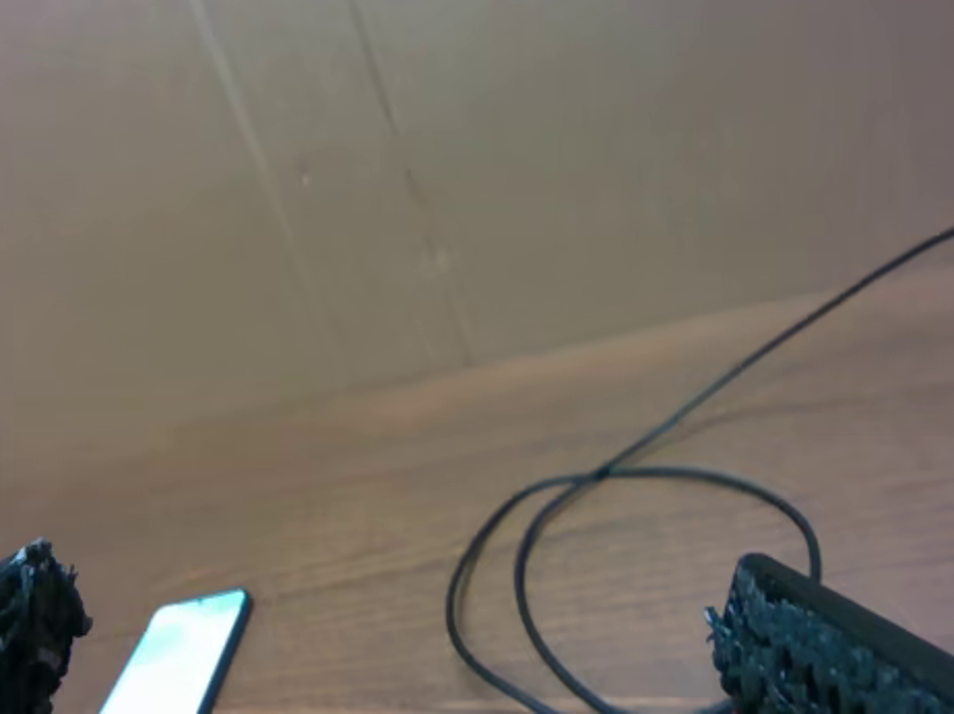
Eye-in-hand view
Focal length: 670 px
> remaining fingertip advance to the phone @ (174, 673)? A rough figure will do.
around 21 cm
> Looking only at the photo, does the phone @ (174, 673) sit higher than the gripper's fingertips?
no
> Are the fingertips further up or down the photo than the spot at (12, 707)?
up
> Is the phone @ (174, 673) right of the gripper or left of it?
left
